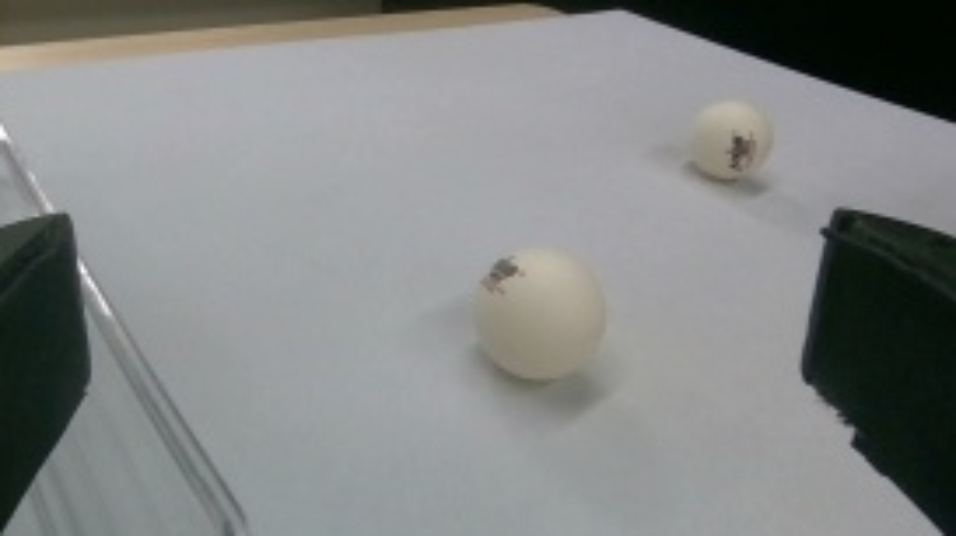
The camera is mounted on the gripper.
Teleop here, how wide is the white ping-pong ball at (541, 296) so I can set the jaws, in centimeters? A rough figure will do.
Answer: 4 cm
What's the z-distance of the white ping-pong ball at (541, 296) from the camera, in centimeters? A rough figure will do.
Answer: 22 cm
